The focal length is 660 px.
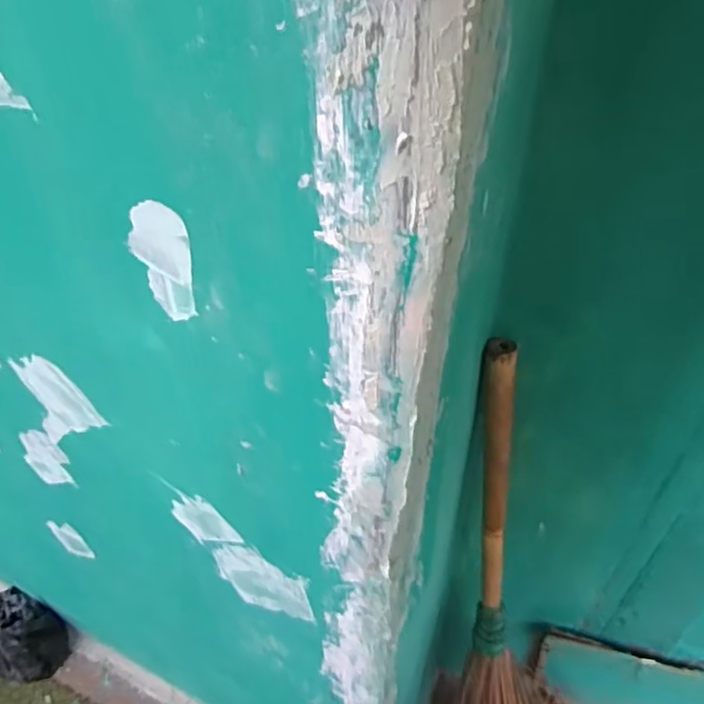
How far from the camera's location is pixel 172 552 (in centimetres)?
83.6

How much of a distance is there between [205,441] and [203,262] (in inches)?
8.77

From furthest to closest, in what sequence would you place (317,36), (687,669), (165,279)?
(687,669)
(165,279)
(317,36)

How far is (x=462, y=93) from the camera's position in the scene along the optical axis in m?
0.307

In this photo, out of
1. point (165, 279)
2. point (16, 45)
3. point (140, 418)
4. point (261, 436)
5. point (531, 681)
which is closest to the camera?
point (16, 45)

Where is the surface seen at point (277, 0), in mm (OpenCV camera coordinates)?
(-35, -163, 310)

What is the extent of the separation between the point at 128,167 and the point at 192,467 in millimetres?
337

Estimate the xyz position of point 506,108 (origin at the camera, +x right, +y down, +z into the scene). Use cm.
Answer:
(12.6, -19.9, 55.7)

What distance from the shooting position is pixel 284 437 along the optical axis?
1.778ft

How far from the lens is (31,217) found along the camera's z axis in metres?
0.507

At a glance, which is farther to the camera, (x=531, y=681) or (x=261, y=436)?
(x=531, y=681)

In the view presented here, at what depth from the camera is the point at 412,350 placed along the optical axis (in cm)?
41.1

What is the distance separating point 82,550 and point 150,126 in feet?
2.810

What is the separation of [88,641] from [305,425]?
1256 millimetres

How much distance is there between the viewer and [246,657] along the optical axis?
99.4 cm

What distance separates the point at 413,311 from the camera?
392 millimetres

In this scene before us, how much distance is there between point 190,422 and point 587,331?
41.5 centimetres

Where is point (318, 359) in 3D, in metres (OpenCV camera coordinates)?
(-0.024, 0.006, 0.459)

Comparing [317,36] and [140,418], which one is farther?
[140,418]

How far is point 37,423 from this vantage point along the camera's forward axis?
2.575ft

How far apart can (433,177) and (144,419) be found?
1.423 ft

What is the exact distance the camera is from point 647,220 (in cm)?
61.0

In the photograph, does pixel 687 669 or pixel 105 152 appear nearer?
pixel 105 152
